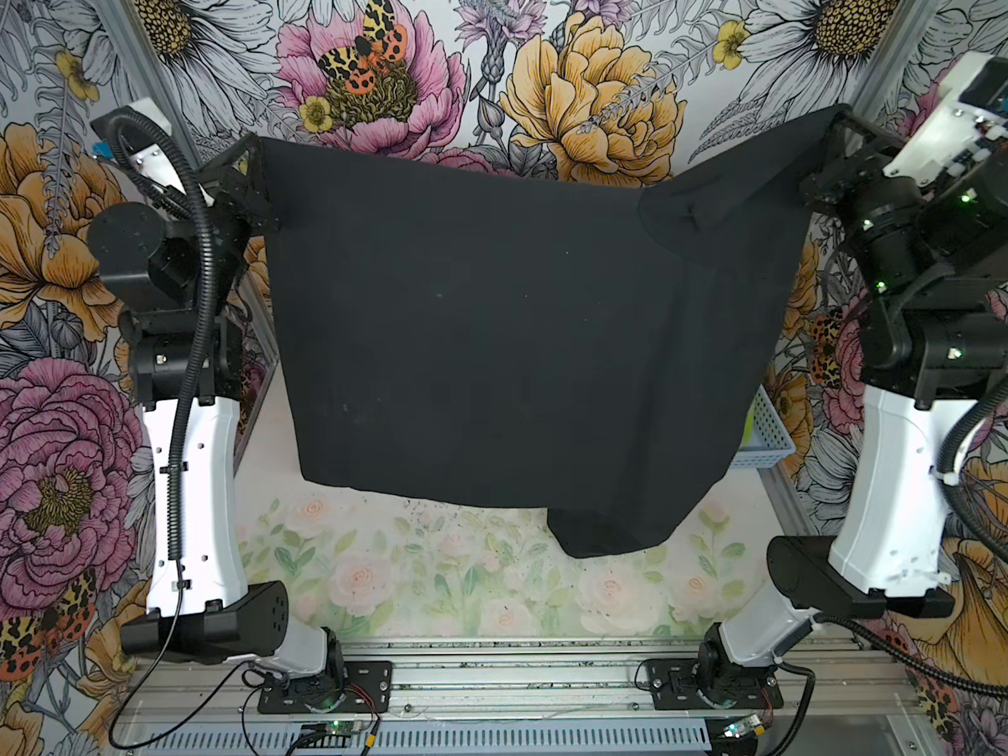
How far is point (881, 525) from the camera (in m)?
0.410
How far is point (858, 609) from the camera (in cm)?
41.5
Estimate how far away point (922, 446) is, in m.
0.379
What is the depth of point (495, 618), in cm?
82.5
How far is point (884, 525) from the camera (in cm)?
40.7
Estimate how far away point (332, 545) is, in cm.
90.9
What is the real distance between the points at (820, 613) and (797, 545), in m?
0.072
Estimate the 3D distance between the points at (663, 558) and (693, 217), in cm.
63.4
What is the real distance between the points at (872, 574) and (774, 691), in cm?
47.6
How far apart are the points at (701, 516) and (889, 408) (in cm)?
61.0
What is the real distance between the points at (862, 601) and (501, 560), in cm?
57.0
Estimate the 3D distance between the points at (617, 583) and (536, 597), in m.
0.150
